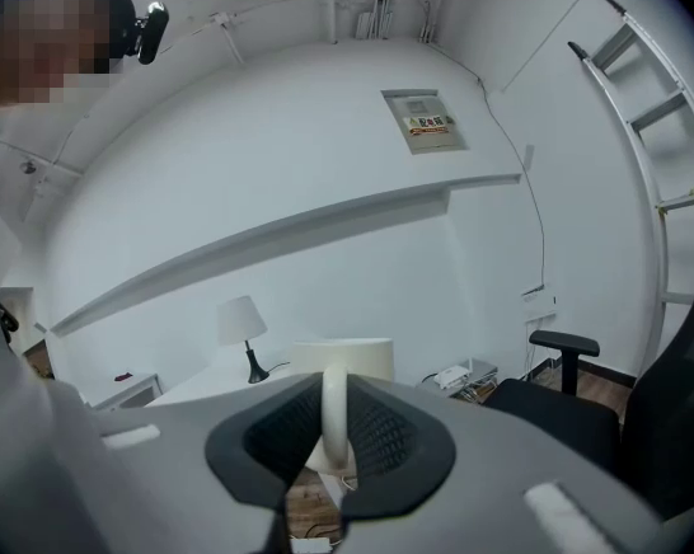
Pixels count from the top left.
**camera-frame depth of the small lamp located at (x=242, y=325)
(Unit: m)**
Roughly 0.650 meters.

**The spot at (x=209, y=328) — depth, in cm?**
Roughly 102.0 centimeters.

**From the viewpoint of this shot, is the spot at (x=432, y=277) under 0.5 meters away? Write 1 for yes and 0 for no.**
0

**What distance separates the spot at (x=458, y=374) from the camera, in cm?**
Roughly 88.1 centimeters.

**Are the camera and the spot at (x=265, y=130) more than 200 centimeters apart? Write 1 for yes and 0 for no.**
0

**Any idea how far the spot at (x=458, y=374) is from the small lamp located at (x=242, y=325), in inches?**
Roughly 42.0 inches.

